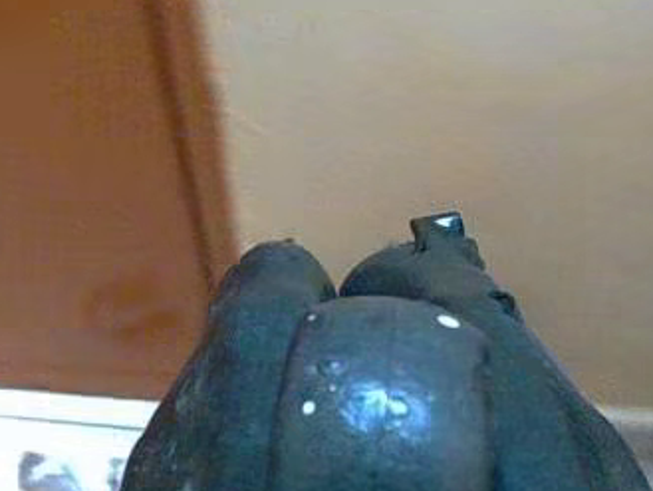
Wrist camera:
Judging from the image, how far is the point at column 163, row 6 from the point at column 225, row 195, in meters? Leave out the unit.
0.185

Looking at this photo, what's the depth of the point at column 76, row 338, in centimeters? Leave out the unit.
87.7

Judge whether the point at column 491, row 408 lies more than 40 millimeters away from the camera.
Yep.

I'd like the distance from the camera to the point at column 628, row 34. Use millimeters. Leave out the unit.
538

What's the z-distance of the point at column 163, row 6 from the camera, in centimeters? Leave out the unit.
58.2

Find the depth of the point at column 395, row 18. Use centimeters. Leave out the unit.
55.6

